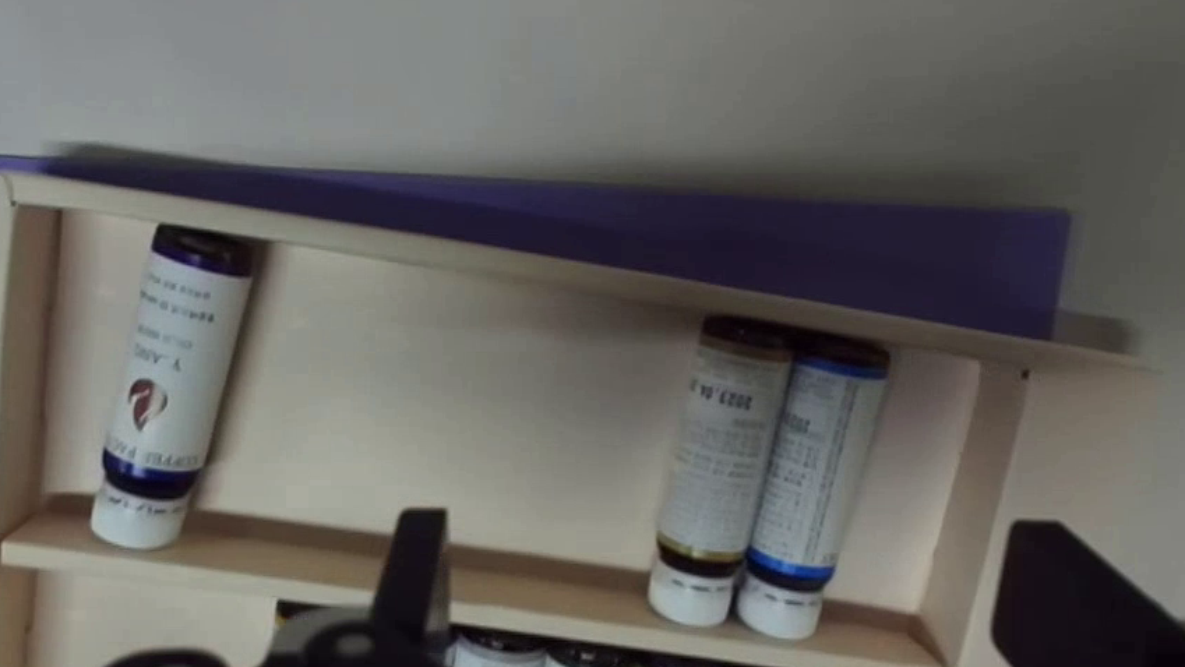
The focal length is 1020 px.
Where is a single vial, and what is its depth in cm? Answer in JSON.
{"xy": [180, 359], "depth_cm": 24.2}
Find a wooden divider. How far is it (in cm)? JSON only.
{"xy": [560, 597], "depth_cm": 26.9}
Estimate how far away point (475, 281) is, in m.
0.264
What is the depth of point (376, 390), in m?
0.269
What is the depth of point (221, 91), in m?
0.253
